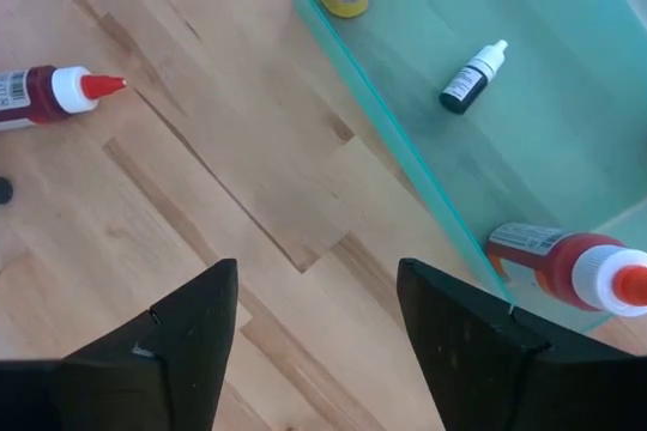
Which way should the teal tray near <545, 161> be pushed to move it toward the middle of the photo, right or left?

left

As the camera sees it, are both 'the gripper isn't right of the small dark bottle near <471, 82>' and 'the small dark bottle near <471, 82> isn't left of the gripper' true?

yes

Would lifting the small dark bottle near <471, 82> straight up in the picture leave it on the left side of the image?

no

